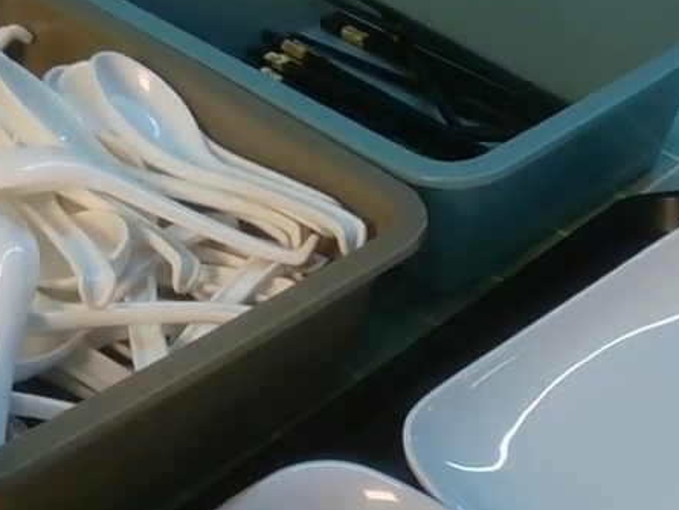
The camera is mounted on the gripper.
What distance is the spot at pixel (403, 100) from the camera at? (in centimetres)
Estimated at 75.3 centimetres.
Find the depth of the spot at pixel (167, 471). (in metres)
Somewhere near 0.505 metres.
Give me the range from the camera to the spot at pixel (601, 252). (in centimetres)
It's 64.8 centimetres away.
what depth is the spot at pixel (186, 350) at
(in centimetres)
Maybe 47.5 centimetres.
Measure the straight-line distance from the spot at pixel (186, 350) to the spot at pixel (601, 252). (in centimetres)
Roughly 25.0 centimetres in a straight line.
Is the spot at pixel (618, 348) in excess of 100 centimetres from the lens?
No
